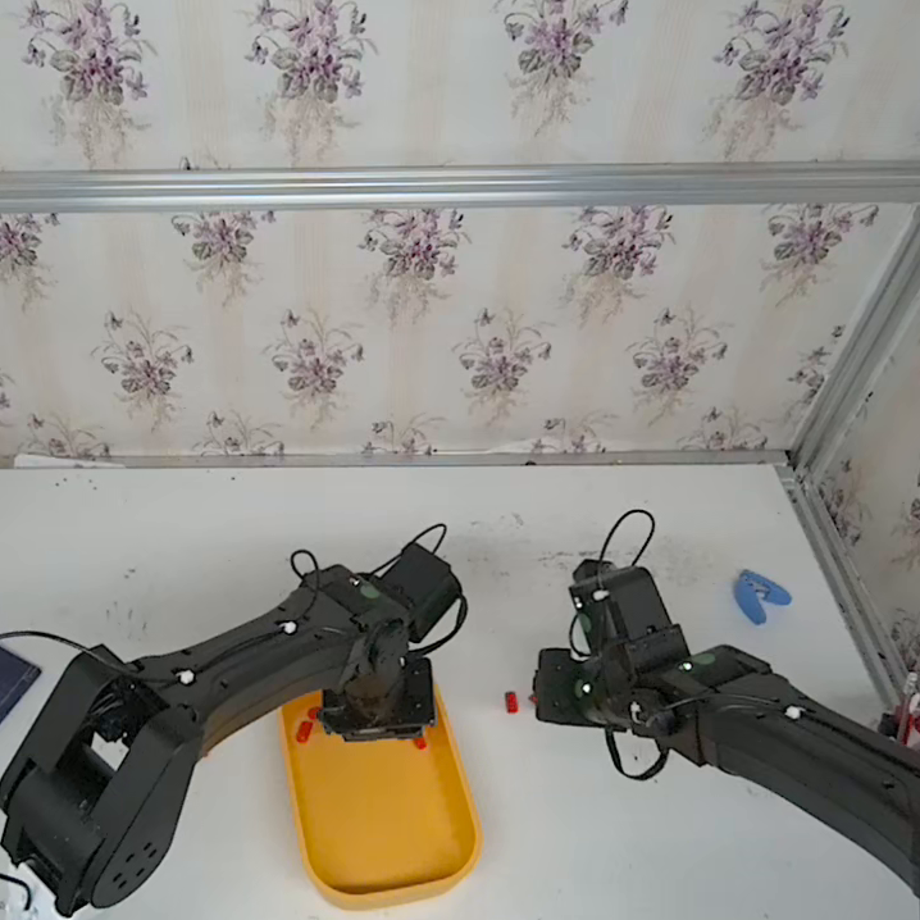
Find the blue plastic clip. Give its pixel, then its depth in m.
(752, 590), 1.082 m
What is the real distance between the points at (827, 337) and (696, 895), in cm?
68.9
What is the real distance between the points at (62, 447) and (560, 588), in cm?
67.4
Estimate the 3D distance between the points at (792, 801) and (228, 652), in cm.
36.0
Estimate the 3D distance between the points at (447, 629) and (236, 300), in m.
0.513
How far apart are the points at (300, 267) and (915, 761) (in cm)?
78.7
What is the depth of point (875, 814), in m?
0.509
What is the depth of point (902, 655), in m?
1.098
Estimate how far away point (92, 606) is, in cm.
107.9
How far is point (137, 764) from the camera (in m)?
0.517
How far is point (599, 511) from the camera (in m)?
1.187
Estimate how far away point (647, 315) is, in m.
1.121
